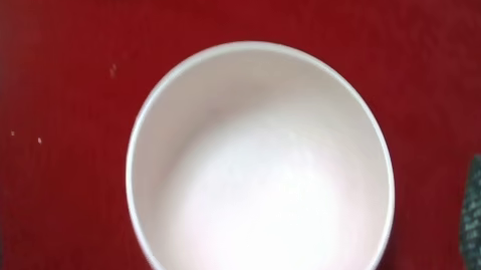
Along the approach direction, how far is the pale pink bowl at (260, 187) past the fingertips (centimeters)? roughly 22.7 cm
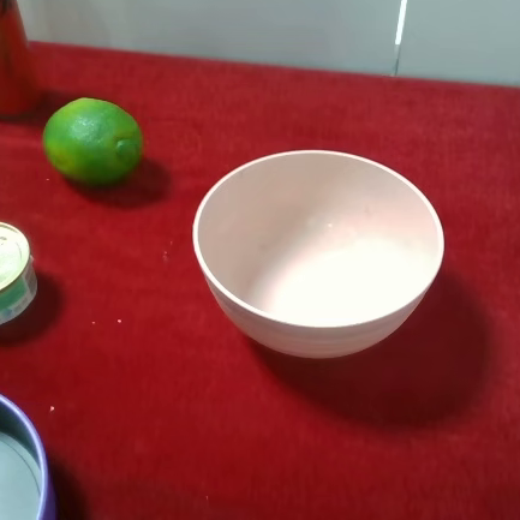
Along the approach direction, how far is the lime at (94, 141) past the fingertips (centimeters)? roughly 41.6 cm
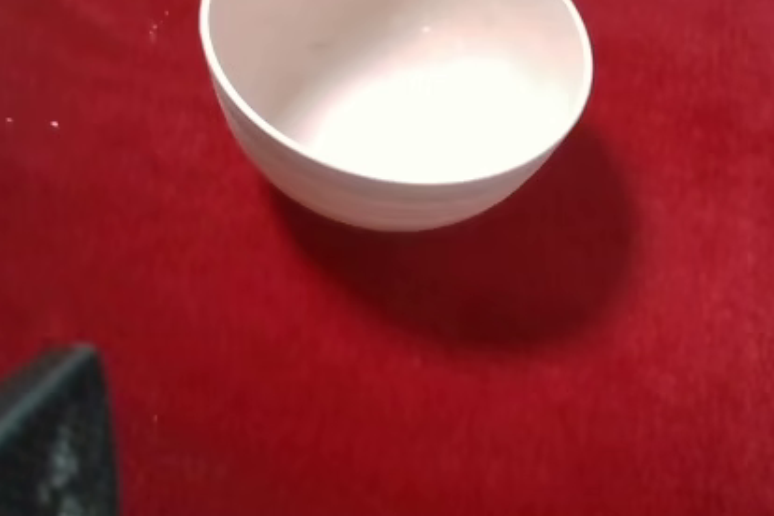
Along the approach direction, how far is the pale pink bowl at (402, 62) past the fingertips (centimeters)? roughly 37.3 cm
